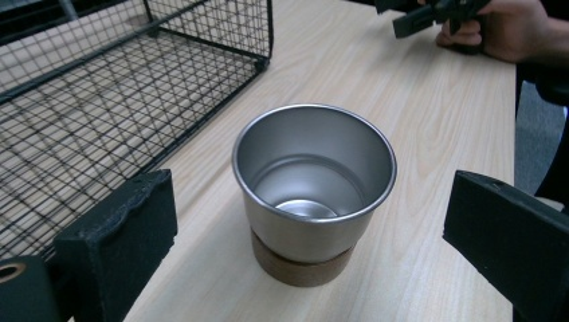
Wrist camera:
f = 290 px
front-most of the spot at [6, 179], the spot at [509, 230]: The spot at [509, 230]
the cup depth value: 20.7 cm
